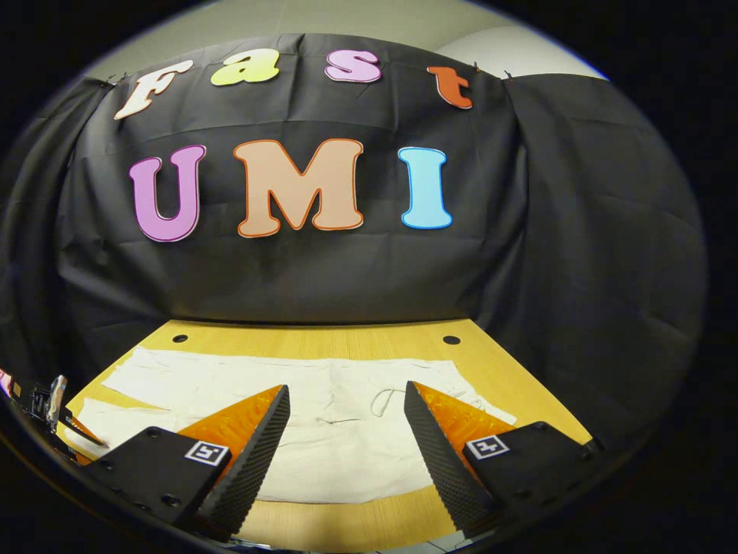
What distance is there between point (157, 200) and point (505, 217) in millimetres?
1183

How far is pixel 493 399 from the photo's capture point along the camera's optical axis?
0.41m

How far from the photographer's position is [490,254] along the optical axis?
834 millimetres

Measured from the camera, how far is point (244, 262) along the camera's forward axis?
2.071 feet

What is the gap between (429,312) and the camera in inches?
31.46

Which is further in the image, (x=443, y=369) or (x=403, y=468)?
(x=443, y=369)

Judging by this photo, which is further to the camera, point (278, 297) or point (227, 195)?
point (278, 297)

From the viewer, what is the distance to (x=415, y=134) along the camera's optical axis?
69.1 cm

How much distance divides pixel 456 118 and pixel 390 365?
38.61 inches

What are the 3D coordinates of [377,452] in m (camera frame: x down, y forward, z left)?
(0.313, 0.301, -0.024)

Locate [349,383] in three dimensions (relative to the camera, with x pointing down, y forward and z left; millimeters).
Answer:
(253, 479, 36)

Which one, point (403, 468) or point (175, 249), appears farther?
point (175, 249)

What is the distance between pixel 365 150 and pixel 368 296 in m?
0.50

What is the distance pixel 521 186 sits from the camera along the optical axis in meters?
0.84

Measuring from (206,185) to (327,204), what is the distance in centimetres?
35.2

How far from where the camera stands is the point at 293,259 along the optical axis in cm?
67.0

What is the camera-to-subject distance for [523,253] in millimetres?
905
